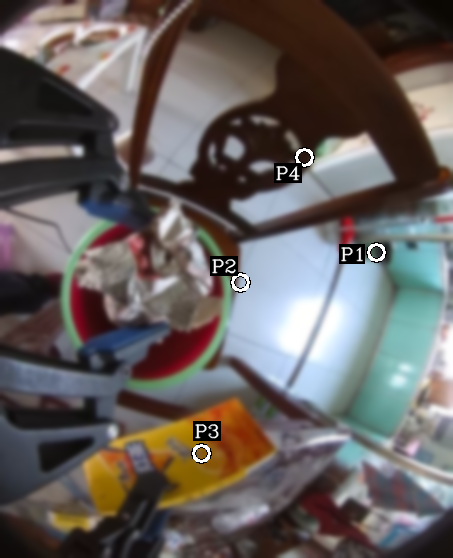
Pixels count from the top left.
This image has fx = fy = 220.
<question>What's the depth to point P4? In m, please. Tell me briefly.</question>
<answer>Looks like 0.26 meters.</answer>
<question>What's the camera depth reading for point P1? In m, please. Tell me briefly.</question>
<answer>It's roughly 1.39 meters from the lens.</answer>
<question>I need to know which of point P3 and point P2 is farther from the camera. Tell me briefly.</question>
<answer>Point P2 is farther.</answer>
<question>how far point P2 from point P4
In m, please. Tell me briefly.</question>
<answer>My estimate is 0.86 meters.</answer>
